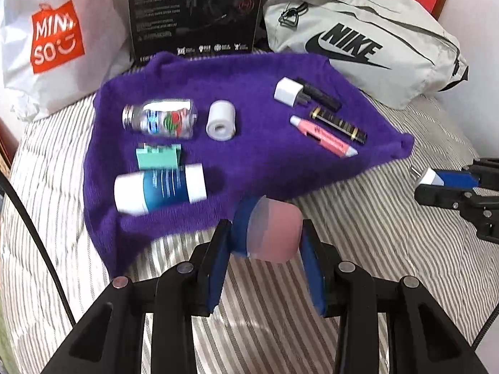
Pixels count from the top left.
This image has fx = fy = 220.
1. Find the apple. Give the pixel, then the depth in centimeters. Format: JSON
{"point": null, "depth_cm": null}
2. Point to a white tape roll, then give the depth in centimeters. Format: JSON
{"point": [221, 120], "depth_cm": 21.5}
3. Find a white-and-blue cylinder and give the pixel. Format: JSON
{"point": [161, 188]}
